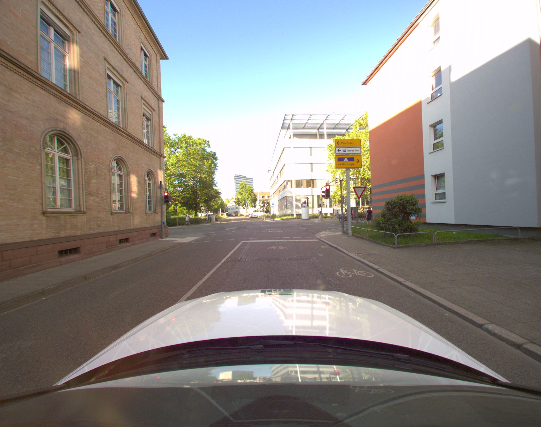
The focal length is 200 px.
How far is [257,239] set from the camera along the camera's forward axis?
11.8 m

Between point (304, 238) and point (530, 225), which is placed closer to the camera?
point (530, 225)

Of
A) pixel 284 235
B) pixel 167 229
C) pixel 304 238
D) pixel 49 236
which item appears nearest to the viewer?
pixel 49 236

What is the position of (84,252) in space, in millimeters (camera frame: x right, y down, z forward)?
(-7241, 1520, 7721)

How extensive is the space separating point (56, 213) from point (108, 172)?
318cm

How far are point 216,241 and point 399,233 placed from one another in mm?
9443

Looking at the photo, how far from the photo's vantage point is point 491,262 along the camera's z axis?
5.03 meters

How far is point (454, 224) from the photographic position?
34.1 feet

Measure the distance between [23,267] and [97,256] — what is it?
100 inches

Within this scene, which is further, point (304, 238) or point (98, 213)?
point (304, 238)

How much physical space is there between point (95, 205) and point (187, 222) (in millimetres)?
26140

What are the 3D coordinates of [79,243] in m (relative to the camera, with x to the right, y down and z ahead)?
(-7.20, 1.12, 7.47)

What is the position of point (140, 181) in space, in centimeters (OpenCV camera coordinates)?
(-787, -180, 1189)

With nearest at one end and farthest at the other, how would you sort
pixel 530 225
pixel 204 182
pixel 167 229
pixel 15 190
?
pixel 15 190 < pixel 530 225 < pixel 167 229 < pixel 204 182

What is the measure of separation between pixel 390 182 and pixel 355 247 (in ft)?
29.7

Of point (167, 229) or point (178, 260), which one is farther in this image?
point (167, 229)

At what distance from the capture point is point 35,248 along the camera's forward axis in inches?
236

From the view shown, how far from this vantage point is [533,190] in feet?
23.8

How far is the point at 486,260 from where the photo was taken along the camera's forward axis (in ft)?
17.1

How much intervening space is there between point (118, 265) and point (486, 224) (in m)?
14.6

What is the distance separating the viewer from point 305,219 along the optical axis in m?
36.1

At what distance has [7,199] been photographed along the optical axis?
5.43 meters

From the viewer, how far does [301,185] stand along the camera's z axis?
172 ft
